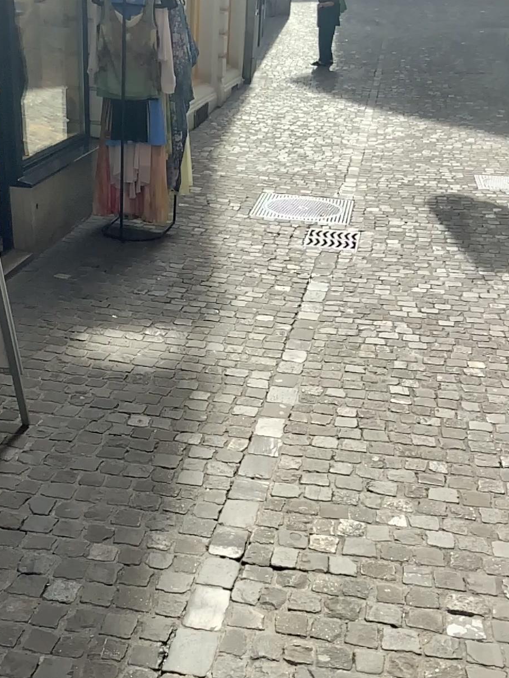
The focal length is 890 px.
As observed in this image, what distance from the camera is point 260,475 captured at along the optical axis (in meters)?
3.17

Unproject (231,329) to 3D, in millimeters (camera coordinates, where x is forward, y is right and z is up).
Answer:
(4614, -120, 50)

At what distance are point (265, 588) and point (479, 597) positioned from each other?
616 millimetres

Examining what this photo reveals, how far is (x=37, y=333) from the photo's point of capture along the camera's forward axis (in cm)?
437

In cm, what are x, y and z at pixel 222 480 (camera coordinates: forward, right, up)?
(313, -11, -50)

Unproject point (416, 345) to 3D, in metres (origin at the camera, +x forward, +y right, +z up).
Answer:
(4.52, 0.81, -0.04)

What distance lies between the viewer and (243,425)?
11.7 ft

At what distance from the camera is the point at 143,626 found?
234 centimetres

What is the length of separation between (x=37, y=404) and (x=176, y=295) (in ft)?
5.09

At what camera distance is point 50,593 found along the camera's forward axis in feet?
8.03

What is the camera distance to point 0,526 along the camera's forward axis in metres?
2.75

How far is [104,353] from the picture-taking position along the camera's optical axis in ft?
13.7

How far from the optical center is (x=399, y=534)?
9.32 ft

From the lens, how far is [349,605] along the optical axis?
97.2 inches
